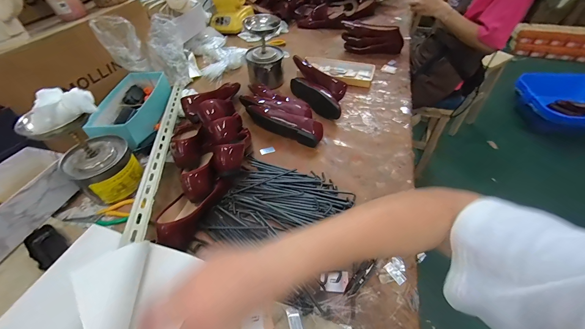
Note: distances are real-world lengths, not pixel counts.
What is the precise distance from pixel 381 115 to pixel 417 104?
1.615 feet

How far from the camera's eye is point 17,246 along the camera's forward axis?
0.513 metres

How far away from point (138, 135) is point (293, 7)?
43.40 inches

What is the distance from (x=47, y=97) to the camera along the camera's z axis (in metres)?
0.455

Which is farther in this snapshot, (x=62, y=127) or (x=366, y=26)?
(x=366, y=26)

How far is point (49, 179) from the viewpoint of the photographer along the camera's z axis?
21.76 inches

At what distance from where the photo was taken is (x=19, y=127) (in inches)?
17.98

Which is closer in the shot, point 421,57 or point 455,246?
point 455,246

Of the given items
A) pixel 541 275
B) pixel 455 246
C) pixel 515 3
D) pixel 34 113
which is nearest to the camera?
pixel 541 275

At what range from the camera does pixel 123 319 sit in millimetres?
356

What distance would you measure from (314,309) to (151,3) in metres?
1.103

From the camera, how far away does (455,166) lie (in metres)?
1.881

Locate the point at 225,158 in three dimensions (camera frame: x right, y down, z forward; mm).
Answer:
(-151, -13, 572)

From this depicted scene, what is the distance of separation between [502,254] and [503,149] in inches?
81.70

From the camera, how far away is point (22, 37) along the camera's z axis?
60.4 centimetres

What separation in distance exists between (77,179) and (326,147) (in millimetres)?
609

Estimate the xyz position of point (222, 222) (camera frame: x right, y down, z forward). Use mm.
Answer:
(-155, 130, 564)

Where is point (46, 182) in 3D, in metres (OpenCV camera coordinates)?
(-0.533, 0.038, 0.548)

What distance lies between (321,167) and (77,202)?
61.7 centimetres

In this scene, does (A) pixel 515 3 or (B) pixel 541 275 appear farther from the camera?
(A) pixel 515 3

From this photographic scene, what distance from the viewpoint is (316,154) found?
28.82 inches

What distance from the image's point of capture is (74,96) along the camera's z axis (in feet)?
1.481

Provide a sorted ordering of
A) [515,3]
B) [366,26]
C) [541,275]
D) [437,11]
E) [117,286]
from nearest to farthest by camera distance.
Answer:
[541,275]
[117,286]
[515,3]
[437,11]
[366,26]
